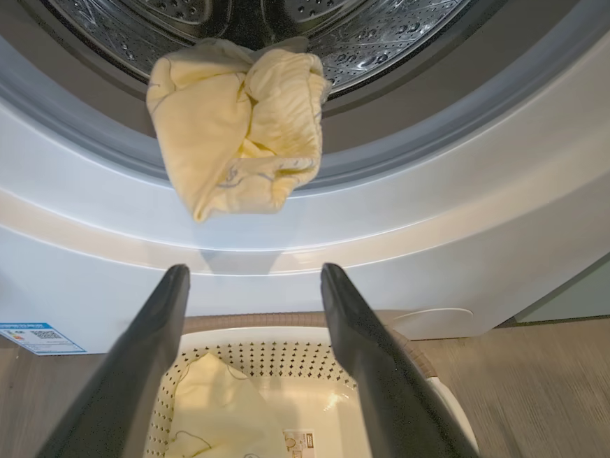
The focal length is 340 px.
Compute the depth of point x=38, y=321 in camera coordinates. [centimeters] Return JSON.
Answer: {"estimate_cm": 32.4}
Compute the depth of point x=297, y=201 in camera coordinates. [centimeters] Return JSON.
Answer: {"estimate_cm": 24.6}
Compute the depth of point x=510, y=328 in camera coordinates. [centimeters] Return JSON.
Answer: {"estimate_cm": 56.0}
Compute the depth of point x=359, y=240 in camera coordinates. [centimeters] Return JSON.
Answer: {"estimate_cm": 28.9}
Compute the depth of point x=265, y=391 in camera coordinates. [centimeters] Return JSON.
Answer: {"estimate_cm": 44.3}
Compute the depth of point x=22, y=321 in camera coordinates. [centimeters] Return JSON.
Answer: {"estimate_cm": 32.3}
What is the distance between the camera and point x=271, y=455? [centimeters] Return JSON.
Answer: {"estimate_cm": 35.6}
